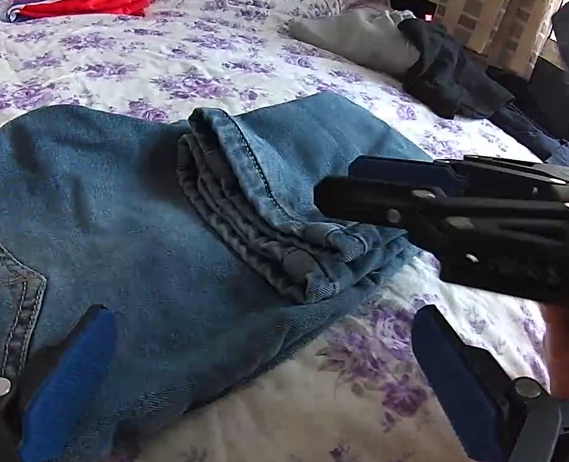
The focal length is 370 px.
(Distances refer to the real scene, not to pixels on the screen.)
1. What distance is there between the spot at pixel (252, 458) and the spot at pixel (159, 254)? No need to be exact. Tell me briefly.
Looks like 9 cm.
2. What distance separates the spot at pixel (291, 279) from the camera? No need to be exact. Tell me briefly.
Maybe 16 cm.
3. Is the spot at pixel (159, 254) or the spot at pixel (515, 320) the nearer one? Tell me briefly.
Looks like the spot at pixel (159, 254).
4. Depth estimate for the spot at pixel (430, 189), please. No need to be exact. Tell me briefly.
13 cm.
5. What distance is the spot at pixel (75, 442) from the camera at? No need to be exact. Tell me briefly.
Maybe 8 cm.
